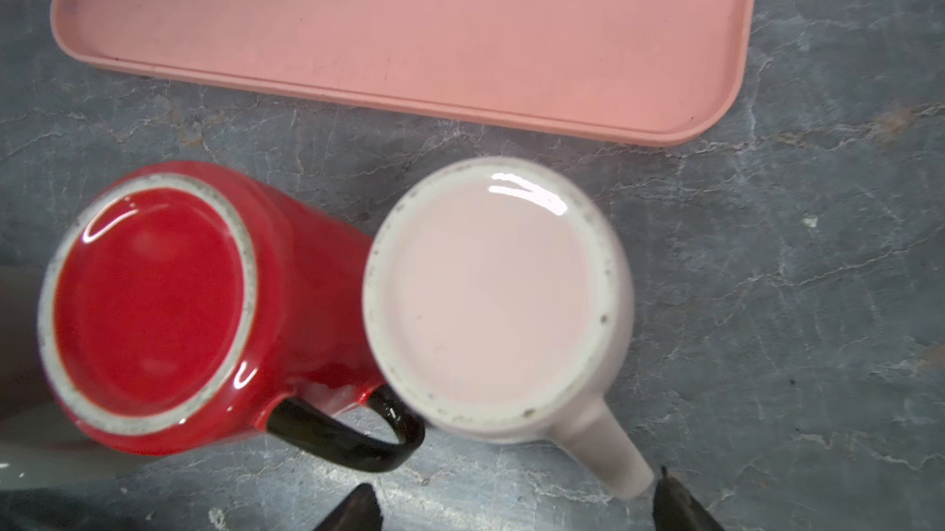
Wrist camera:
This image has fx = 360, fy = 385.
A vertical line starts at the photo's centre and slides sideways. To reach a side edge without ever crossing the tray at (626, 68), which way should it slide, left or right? left
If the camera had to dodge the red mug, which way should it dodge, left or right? right
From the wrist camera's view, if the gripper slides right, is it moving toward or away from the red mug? away from
